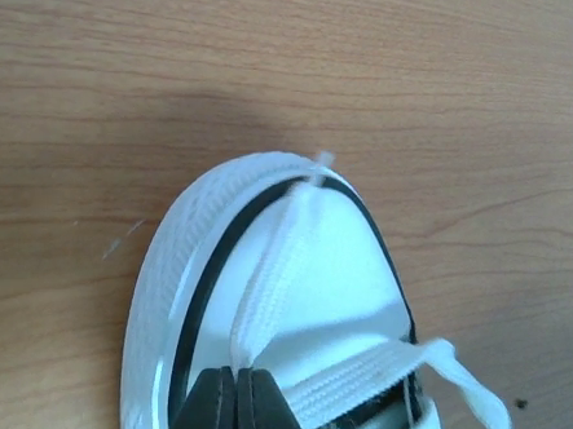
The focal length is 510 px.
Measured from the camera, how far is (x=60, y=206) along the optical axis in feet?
0.422

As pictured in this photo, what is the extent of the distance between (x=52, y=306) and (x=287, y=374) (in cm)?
6.3

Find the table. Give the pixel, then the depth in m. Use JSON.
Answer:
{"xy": [18, 61], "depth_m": 0.125}

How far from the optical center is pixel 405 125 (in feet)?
0.699

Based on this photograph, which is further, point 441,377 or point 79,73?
point 441,377

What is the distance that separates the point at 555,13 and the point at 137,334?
0.290 meters

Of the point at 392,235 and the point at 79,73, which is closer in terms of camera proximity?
the point at 79,73

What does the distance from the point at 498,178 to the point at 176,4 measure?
6.69 inches

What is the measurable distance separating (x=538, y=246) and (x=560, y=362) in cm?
6.0

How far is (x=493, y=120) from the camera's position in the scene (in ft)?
0.822

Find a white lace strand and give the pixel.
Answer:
(270,274)

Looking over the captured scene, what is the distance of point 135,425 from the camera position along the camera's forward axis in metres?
0.118

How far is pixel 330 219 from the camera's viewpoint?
12.9cm

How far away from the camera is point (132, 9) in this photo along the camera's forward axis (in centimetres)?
14.6

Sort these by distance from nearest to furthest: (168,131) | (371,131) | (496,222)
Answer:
1. (168,131)
2. (371,131)
3. (496,222)

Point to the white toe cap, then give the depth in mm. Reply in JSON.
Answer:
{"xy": [342, 293], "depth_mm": 128}

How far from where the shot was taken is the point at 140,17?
0.147 metres

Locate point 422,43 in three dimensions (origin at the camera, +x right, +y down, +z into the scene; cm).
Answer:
(5.8, -7.3, 22.4)

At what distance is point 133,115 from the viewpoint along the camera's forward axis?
14.3 centimetres

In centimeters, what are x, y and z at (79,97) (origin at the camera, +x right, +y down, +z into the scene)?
(-5.7, -3.2, 13.4)
